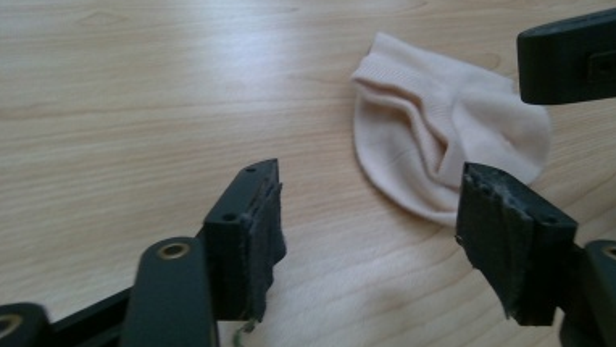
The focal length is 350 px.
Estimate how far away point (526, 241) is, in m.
0.070
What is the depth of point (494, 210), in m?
0.080
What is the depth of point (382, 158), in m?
0.147
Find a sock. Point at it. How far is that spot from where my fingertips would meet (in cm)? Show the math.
Where the fingertips would meet: pixel (365, 205), depth ≈ 11.4 cm
Sock: pixel (445, 137), depth ≈ 13.6 cm
Forward = object depth - fingertip depth = 13.6 - 11.4 = 2.2 cm
Right of the fingertips ≈ 3.3 cm
Down from the fingertips ≈ -2.5 cm
Distance = √(forward² + right² + down²) = √(2.2² + 3.3² + (-2.5)²) = 4.7 cm
